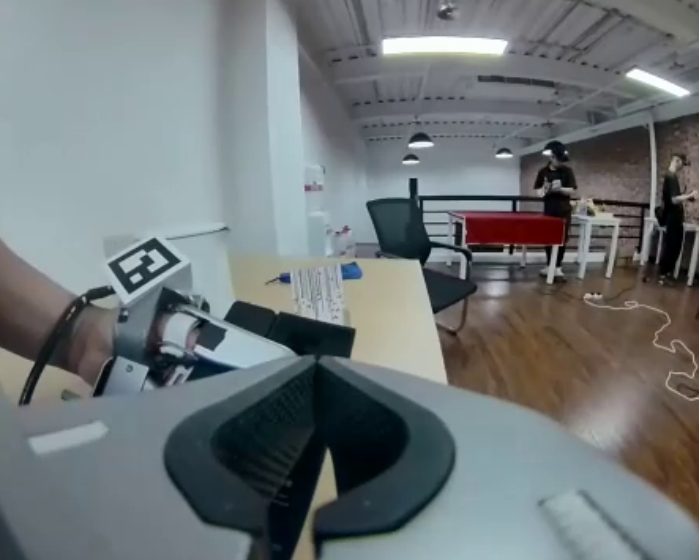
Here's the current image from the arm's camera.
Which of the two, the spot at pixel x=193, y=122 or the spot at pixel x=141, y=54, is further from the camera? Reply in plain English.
Given the spot at pixel x=193, y=122 and the spot at pixel x=141, y=54, the farther one from the lens is the spot at pixel x=193, y=122.
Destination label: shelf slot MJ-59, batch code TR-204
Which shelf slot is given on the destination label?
The shelf slot on the label is MJ-59.
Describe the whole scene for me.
A gripper with black jaws is in the foreground over a pale wooden table, with a person's arm and a device carrying a black-and-white square marker on the left. Beyond the table are a dark office chair, a table with a red covering and two people in dark clothes. The room is large, with white and brick walls, ceiling lights and a white cable lying on the floor.
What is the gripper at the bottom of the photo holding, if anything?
Nothing that can be seen
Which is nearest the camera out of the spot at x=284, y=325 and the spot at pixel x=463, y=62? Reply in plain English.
The nearer to the camera, of the spot at x=284, y=325 and the spot at pixel x=463, y=62, is the spot at x=284, y=325.
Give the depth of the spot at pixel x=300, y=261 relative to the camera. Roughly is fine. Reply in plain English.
The spot at pixel x=300, y=261 sits 3 feet from the camera.
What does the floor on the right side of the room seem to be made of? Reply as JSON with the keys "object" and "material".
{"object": "floor", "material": "wood"}
